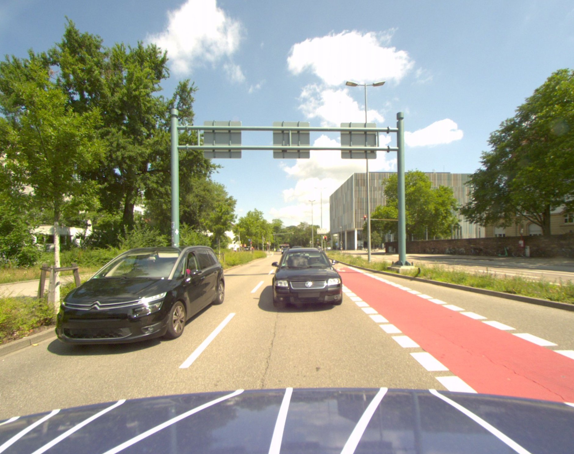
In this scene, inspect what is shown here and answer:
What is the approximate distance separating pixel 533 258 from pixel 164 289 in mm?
34524

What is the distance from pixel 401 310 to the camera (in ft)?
21.8

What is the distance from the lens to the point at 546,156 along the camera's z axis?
2292 cm

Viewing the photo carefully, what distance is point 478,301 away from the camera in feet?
23.7

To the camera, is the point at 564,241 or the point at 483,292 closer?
the point at 483,292

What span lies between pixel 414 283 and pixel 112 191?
887 inches

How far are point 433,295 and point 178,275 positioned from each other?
7208 mm

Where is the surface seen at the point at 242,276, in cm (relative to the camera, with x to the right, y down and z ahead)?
(-260, 287, 1593)

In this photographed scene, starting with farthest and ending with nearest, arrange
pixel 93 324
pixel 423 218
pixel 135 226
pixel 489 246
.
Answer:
pixel 423 218 > pixel 489 246 > pixel 135 226 > pixel 93 324

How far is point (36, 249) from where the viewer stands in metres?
14.2

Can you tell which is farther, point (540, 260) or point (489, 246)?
point (489, 246)

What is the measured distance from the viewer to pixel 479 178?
29.1 m

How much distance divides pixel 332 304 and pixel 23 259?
51.3 ft

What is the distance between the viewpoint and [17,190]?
20.5 feet

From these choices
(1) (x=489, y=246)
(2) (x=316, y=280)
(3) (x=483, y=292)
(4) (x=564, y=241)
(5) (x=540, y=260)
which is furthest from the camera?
(1) (x=489, y=246)

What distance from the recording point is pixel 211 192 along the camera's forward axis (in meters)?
37.4

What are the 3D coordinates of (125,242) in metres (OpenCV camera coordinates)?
(-11.73, 1.22, 20.33)

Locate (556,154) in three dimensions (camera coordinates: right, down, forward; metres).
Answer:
(21.12, -5.54, 22.20)

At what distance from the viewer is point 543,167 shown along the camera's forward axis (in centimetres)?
2395

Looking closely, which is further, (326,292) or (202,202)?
(202,202)

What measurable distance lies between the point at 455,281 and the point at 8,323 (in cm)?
1111

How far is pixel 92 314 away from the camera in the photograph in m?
4.02

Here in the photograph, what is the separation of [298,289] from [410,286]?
570cm
